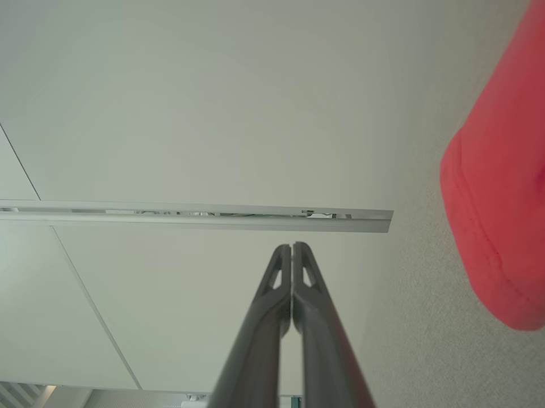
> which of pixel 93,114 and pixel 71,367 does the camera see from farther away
pixel 71,367
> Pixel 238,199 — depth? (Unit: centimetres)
78.8 cm
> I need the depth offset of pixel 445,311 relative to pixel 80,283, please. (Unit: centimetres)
-67.1 cm
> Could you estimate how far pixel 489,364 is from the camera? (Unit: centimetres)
17.8 cm
